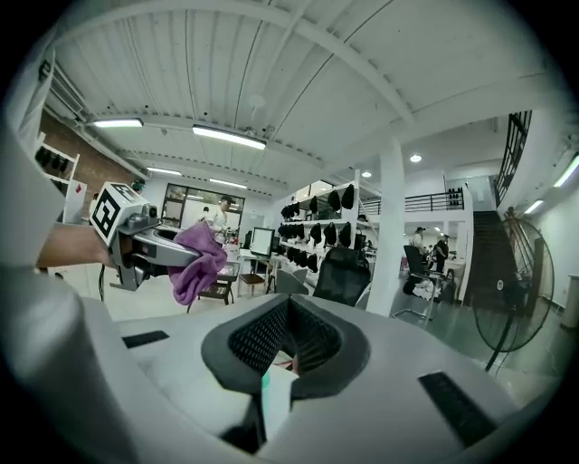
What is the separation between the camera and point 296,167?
3578mm

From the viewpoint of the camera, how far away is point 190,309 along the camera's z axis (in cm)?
153.5

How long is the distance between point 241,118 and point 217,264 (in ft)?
8.67

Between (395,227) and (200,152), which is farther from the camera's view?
(200,152)

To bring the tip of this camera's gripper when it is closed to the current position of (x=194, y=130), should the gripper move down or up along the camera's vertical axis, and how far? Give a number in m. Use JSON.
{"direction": "up", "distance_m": 1.570}

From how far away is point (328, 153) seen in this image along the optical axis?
265.8 centimetres

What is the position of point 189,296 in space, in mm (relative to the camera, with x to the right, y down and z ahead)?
(-138, 98, 153)

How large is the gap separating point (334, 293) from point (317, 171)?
287.4cm

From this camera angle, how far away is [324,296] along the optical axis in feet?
3.89

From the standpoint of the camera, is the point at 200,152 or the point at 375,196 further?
the point at 200,152

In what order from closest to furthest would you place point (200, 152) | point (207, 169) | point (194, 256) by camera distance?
1. point (194, 256)
2. point (200, 152)
3. point (207, 169)

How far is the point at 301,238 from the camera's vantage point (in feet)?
7.55

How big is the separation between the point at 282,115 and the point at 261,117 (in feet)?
1.21

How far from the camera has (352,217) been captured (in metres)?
1.40

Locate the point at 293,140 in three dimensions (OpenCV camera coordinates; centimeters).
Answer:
(8.3, -165.7, 242.3)

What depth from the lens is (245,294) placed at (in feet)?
7.53

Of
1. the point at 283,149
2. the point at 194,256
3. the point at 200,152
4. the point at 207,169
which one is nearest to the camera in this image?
the point at 194,256

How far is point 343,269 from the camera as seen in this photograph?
1.16 meters

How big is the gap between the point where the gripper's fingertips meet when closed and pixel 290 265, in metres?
2.42

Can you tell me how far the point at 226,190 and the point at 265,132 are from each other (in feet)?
13.67

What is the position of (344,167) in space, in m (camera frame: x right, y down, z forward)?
(1.093, -1.174, 2.508)

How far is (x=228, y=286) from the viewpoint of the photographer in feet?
5.02

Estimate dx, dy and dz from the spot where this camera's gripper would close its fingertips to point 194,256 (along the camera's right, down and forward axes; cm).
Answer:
(-12.9, -1.0, 6.5)

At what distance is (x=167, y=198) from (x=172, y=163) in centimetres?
253.9

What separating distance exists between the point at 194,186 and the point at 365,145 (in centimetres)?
661.3

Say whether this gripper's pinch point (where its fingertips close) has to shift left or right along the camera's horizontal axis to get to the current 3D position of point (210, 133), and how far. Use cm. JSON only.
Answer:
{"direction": "left", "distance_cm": 125.9}

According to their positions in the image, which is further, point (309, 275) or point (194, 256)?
point (309, 275)
